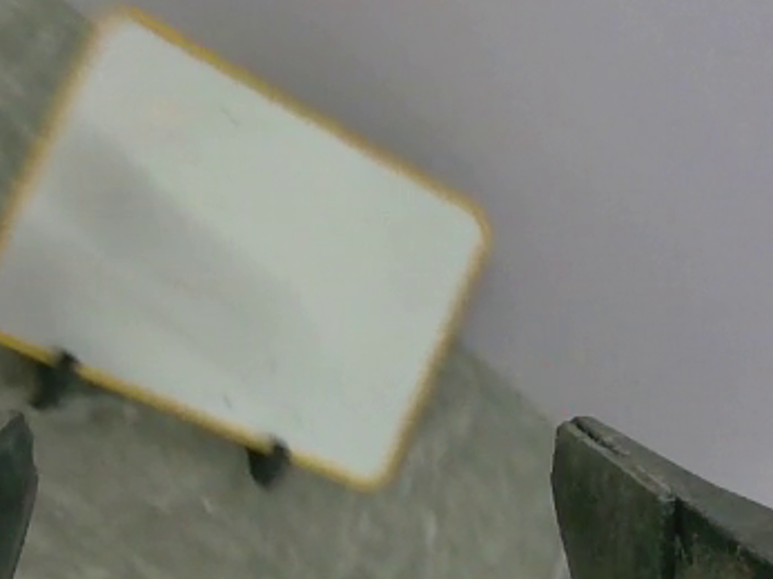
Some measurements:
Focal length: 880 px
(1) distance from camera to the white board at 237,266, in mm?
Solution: That's 557 mm.
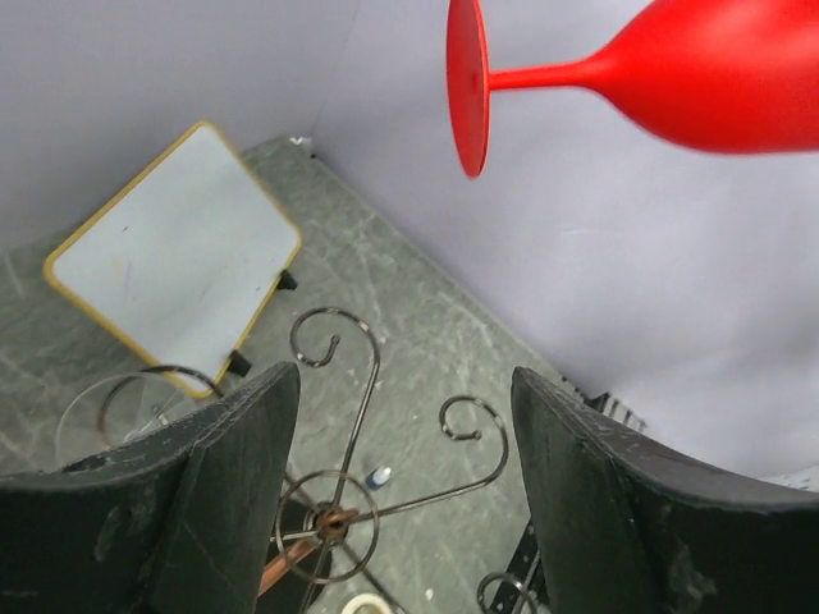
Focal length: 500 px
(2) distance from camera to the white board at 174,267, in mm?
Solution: That's 558 mm.
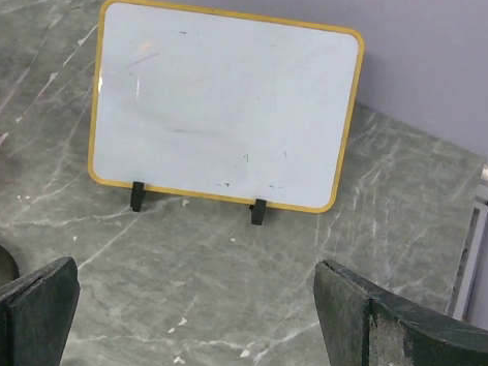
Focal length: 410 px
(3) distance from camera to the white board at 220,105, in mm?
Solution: That's 469 mm.
